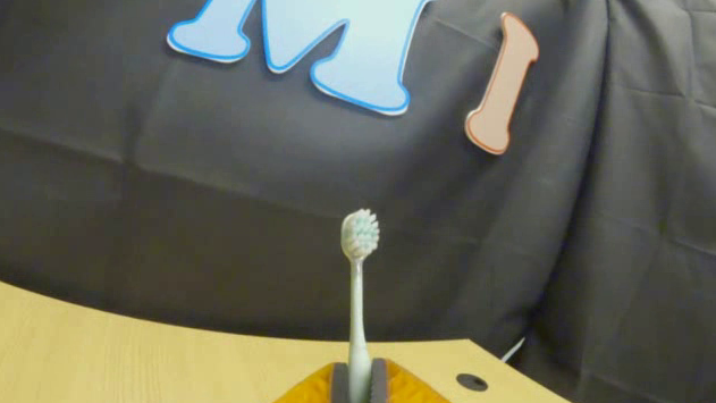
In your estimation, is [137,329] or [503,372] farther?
[503,372]

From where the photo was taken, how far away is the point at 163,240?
50.6 cm

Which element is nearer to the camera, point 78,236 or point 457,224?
point 78,236

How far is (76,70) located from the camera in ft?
1.245

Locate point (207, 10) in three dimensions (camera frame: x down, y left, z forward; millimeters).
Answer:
(-328, 229, 446)

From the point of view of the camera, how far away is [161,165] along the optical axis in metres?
0.480

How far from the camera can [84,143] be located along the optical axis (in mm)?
415

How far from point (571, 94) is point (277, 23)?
2.508 ft

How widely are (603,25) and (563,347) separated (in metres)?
1.068

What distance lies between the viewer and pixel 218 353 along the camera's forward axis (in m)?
0.411

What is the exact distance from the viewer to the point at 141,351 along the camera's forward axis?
1.131 ft

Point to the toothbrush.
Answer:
(356, 294)

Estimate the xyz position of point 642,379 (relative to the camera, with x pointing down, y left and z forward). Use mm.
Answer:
(575, -810, 668)

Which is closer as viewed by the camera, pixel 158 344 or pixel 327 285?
pixel 158 344

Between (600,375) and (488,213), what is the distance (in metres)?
0.627

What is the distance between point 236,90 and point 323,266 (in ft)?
1.229

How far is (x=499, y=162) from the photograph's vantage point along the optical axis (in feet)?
2.522

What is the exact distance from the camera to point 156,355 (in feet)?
1.148
